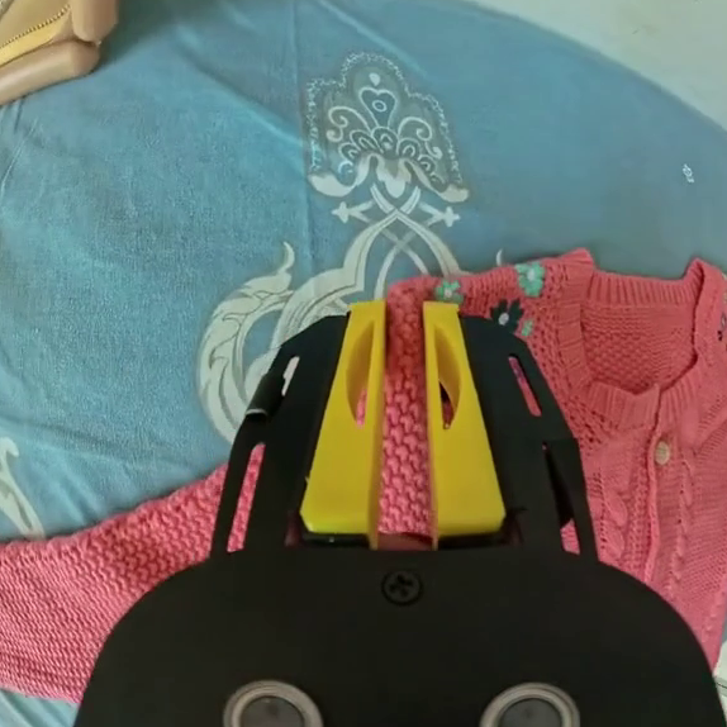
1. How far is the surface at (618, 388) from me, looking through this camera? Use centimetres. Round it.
23 centimetres or so.
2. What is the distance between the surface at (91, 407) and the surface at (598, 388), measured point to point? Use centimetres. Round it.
Straight line: 34 centimetres.
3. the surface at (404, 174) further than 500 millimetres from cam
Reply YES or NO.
NO
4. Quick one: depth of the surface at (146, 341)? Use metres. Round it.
Its depth is about 0.19 metres.
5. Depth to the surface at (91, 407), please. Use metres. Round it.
The camera is 0.18 metres from the surface at (91, 407).
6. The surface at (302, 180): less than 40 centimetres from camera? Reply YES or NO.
YES
